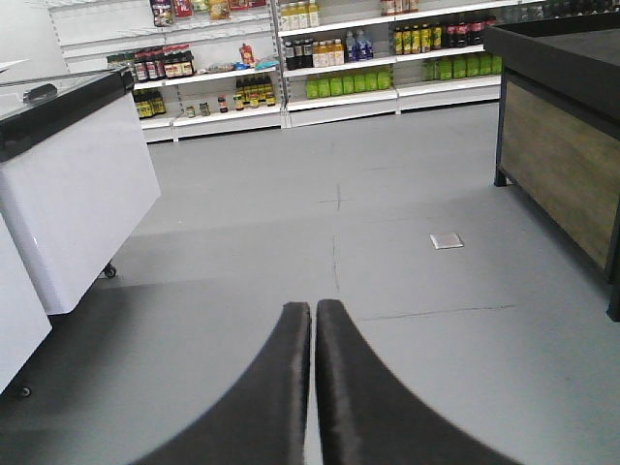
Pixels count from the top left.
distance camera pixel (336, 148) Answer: 3.252 meters
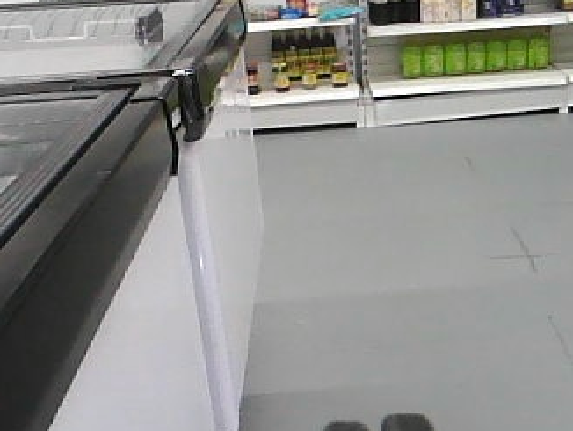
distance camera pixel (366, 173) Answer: 3.326 meters
